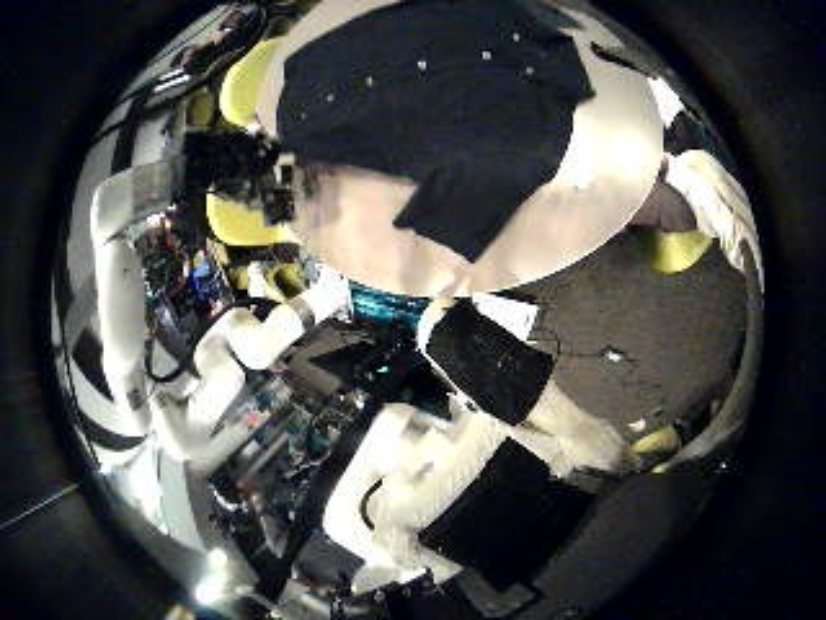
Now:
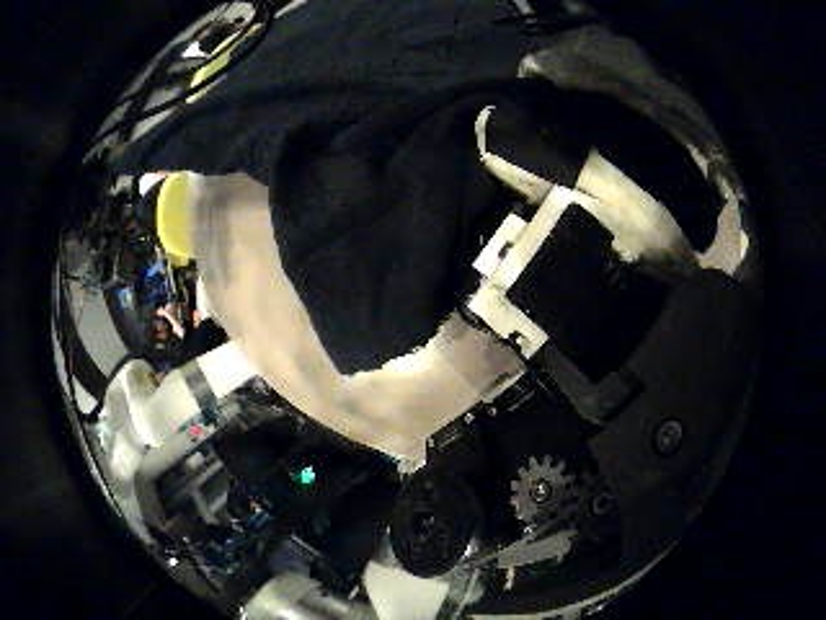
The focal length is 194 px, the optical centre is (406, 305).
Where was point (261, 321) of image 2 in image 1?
[374, 236]
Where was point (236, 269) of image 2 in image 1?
[351, 211]
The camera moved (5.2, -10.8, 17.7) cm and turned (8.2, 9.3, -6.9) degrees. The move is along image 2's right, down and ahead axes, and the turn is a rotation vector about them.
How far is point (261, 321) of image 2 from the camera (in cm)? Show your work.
In image 1: (374, 236)
Lens distortion: too large to triangulate
Depth ≈ 18.0 cm
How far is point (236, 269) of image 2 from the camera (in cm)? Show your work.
In image 1: (351, 211)
Lens distortion: too large to triangulate
Depth ≈ 17.8 cm
